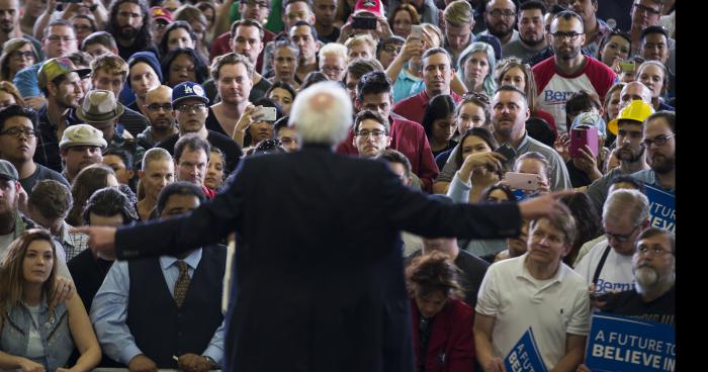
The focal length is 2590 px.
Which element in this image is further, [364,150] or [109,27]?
[109,27]

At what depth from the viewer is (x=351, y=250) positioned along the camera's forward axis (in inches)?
393

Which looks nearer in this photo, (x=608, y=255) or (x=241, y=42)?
(x=608, y=255)

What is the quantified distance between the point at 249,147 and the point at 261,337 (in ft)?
24.1

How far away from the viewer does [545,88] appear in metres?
19.5

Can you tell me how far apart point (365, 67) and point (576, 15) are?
1.97 meters

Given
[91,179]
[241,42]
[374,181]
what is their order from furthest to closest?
[241,42] > [91,179] > [374,181]

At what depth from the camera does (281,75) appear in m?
20.5

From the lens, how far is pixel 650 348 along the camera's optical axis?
38.8 feet

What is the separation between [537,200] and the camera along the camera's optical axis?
10066 millimetres

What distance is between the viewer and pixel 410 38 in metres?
20.1

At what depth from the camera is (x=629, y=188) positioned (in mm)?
13760

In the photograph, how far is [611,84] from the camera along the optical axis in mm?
19766

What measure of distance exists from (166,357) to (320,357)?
2905mm

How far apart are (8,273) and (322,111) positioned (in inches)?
137

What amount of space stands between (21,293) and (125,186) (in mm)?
2451

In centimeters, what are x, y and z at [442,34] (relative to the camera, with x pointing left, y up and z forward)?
(-72, 124, 2118)

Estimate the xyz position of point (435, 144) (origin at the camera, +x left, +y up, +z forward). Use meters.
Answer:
(-0.56, 0.29, 17.85)

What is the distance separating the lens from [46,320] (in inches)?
508

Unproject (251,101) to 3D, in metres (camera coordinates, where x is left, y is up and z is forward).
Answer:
(0.78, 0.64, 19.63)

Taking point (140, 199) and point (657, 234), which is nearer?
point (657, 234)

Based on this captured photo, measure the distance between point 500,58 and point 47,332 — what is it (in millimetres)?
9210

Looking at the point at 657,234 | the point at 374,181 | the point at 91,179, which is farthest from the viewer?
the point at 91,179
